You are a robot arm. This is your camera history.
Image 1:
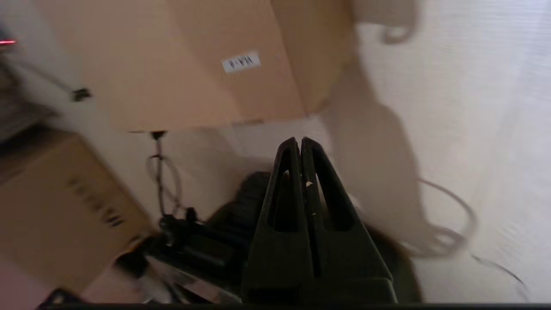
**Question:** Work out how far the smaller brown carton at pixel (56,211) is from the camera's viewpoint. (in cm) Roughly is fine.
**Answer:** 84 cm.

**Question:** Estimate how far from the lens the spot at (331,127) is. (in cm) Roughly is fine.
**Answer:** 41 cm.

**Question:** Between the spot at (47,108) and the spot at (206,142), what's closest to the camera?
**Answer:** The spot at (206,142).

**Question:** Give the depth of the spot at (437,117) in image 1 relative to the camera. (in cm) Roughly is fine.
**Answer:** 33 cm.

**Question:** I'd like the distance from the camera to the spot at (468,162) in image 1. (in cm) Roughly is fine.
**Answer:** 35 cm.

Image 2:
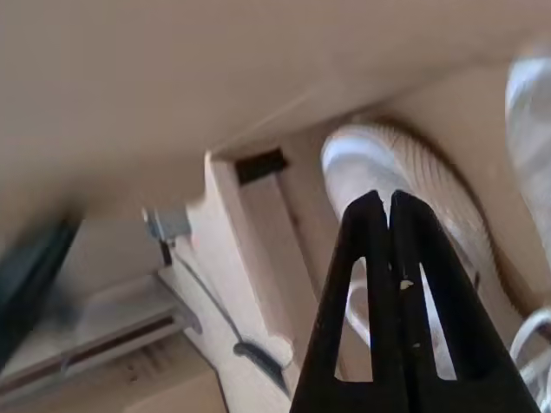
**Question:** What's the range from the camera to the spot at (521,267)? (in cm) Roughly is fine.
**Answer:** 31 cm.

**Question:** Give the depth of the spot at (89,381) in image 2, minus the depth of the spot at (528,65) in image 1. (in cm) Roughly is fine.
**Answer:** 94 cm.

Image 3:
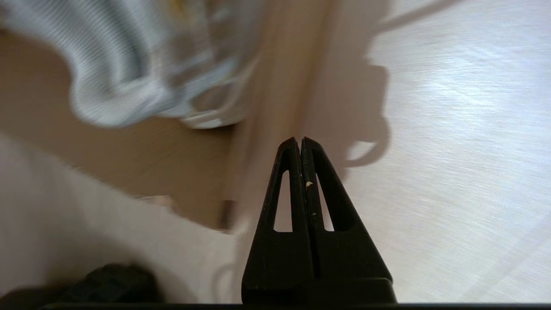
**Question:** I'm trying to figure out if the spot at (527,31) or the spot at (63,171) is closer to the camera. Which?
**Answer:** The spot at (527,31).

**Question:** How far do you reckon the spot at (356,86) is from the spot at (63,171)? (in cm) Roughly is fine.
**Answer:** 38 cm.

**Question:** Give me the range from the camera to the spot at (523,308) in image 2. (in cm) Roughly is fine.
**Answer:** 32 cm.

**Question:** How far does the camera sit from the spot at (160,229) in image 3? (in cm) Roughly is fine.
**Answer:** 35 cm.

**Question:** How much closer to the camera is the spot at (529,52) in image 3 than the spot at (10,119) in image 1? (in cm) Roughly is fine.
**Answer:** 72 cm.

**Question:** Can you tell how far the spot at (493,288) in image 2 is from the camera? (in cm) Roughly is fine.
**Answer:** 33 cm.

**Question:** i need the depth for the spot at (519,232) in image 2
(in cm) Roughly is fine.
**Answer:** 30 cm.

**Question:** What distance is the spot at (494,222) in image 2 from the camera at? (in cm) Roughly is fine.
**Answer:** 32 cm.

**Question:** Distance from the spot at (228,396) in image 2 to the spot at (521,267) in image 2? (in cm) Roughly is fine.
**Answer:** 95 cm.

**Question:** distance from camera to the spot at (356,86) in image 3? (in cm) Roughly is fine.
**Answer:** 20 cm.

